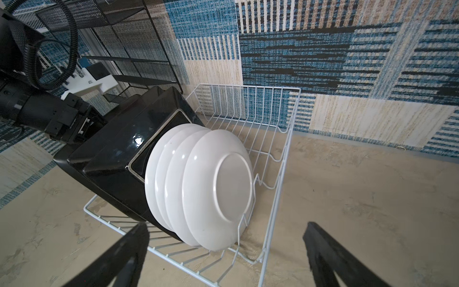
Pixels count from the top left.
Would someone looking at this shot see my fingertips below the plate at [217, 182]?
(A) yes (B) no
A
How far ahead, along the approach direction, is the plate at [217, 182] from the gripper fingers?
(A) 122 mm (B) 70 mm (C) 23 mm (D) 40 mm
A
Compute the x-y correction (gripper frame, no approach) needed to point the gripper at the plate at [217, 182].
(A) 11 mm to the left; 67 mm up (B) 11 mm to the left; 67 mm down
B
